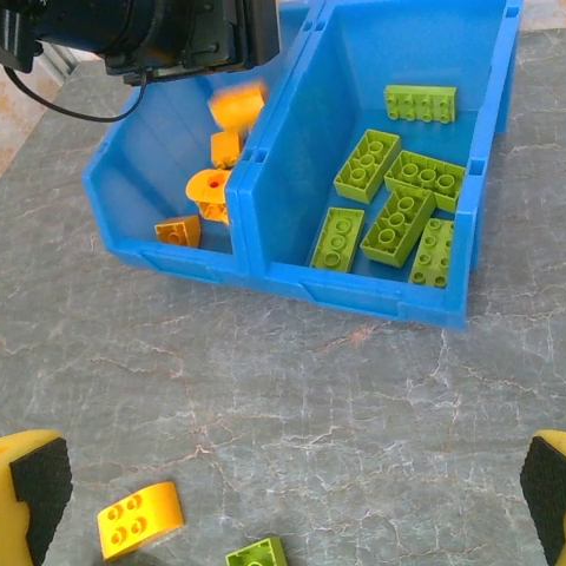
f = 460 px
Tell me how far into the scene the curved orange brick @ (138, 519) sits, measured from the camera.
~32.2 centimetres
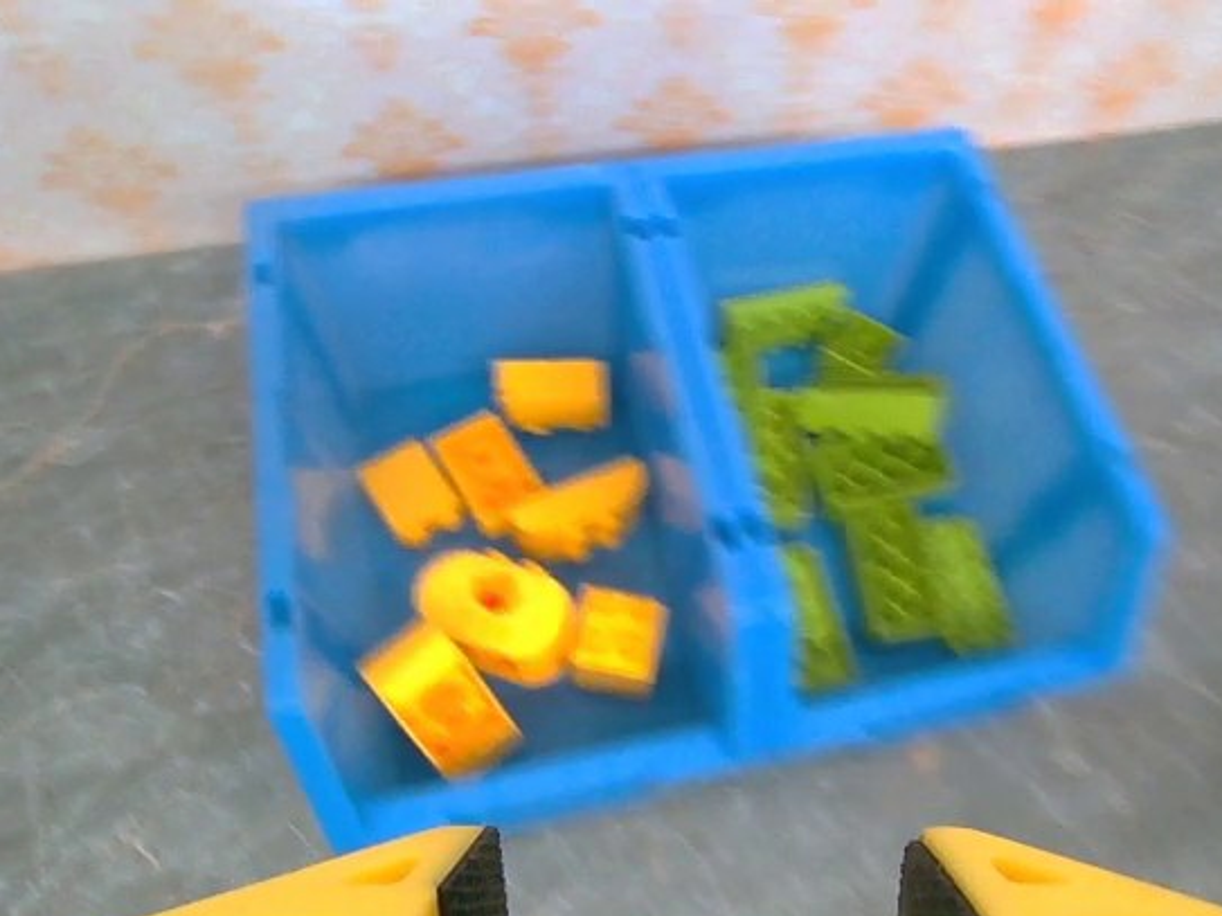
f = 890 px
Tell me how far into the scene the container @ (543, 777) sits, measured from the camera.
~31.1 centimetres
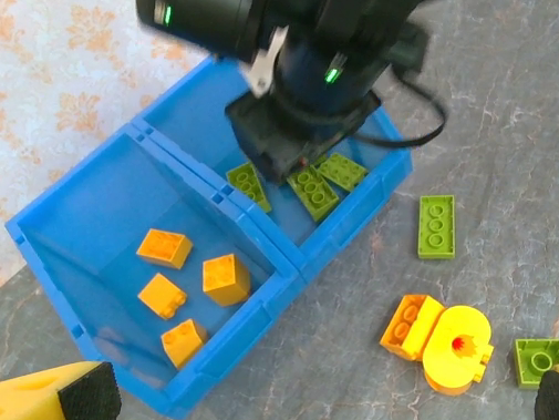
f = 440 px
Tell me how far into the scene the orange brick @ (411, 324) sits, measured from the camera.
~34.8 centimetres
